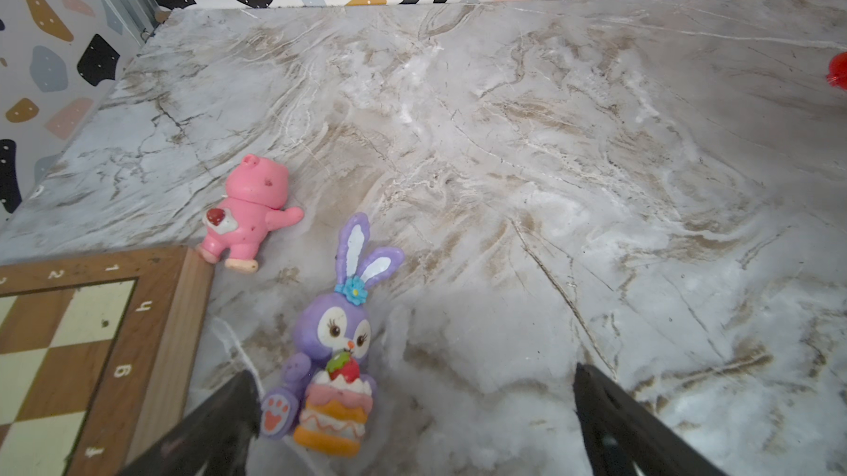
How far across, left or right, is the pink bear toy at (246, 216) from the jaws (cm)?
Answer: Left: 9.8 cm
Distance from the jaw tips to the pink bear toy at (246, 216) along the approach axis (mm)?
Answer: 97 mm
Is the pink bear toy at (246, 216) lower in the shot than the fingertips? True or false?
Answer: False
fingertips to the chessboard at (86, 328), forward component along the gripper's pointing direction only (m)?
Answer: 0.042 m
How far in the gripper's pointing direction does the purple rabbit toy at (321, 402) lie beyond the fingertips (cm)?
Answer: 1.4 cm
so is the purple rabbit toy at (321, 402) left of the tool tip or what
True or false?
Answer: True
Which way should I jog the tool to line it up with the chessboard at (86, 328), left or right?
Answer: Left
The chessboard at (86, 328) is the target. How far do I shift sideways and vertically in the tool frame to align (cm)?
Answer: Left: 14.9 cm / down: 2.2 cm
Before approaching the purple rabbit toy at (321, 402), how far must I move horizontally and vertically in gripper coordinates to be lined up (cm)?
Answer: Left: 3.6 cm / down: 2.8 cm
